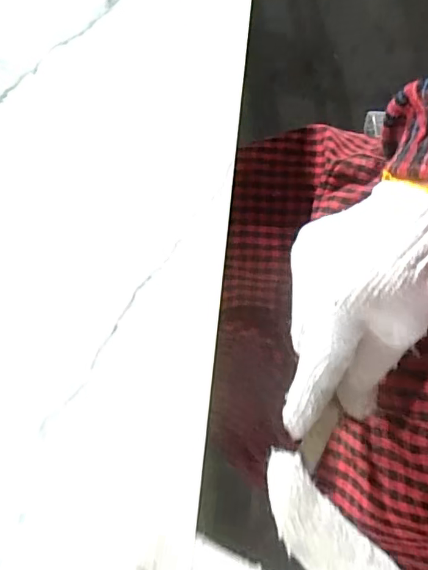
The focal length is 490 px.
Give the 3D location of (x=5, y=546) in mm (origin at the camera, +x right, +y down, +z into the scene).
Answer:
(-104, 129, 275)

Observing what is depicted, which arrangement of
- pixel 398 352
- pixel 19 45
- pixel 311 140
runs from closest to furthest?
pixel 398 352 → pixel 19 45 → pixel 311 140

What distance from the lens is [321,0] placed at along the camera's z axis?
1.312 meters

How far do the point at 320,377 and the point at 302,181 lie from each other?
20.8 centimetres

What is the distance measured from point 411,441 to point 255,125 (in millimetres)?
1128

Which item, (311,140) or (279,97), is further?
(279,97)

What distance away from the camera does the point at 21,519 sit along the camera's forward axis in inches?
10.92

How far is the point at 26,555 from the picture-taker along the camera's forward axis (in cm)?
27.3

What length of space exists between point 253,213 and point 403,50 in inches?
49.27

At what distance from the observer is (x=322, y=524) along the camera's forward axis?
0.226 metres

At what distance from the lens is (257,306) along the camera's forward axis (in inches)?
17.98

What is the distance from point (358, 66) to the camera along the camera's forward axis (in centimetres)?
133.4

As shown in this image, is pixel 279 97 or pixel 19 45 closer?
pixel 19 45

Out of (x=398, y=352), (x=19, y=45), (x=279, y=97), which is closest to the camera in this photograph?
(x=398, y=352)

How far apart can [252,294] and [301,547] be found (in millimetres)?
252

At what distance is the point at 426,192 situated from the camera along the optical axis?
25.5cm

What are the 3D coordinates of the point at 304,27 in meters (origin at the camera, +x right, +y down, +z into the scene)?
(0.263, -0.748, 1.304)

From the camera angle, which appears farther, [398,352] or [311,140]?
[311,140]

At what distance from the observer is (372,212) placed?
0.901 ft

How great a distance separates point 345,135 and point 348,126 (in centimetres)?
105.3

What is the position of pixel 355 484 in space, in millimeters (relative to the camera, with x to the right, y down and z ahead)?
(100, 137, 361)

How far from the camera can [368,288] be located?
0.242 m

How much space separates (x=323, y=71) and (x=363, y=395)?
1.287 m
